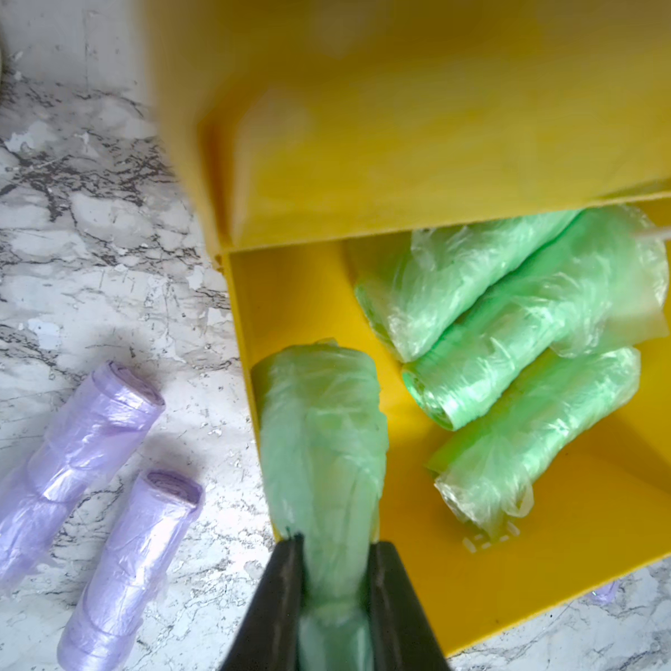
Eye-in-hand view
the crinkly green roll near <424, 273> side relative to gripper (left/right): right
camera depth of the crinkly green roll near <424, 273>: 130 mm
Cam-frame fingertip up/down to face the crinkly green roll near <424, 273>: up
